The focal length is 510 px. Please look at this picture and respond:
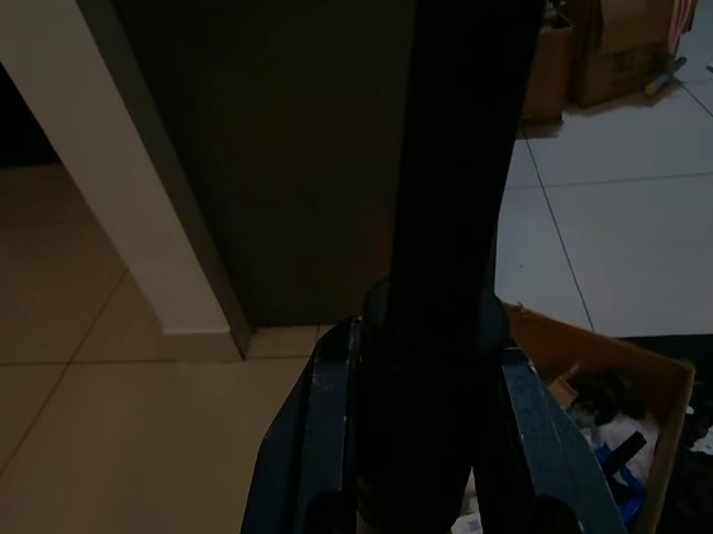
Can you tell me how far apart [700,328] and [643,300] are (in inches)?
4.23

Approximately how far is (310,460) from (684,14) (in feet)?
5.98

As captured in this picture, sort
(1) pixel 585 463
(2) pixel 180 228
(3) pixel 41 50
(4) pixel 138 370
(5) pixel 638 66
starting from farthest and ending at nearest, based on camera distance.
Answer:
(5) pixel 638 66 > (4) pixel 138 370 > (2) pixel 180 228 > (3) pixel 41 50 > (1) pixel 585 463

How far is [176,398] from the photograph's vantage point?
3.171 ft

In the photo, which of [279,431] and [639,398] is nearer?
[279,431]

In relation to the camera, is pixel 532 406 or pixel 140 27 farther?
pixel 140 27

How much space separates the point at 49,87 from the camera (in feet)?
2.21

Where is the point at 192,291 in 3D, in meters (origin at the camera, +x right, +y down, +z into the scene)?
(-0.288, 0.043, 0.907)

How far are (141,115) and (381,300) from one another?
74.4 cm

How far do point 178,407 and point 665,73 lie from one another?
1633 mm

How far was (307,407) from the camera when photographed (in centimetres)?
7.6

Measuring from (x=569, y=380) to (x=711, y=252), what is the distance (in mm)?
557

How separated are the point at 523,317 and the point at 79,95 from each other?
0.70 m

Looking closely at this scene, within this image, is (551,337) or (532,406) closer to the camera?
(532,406)

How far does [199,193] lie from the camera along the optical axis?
33.80 inches

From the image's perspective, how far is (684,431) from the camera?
0.75m

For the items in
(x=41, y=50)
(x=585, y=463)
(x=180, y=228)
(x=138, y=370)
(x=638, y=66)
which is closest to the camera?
(x=585, y=463)

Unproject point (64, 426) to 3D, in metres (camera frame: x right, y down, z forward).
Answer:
(-0.546, 0.299, 0.963)

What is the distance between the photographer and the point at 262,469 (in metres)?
0.07

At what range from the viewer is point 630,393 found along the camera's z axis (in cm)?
70.3

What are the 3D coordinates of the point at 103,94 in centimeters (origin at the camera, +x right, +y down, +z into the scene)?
(-33.0, -22.6, 67.6)

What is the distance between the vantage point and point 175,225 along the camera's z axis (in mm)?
816

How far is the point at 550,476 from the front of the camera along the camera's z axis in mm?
64
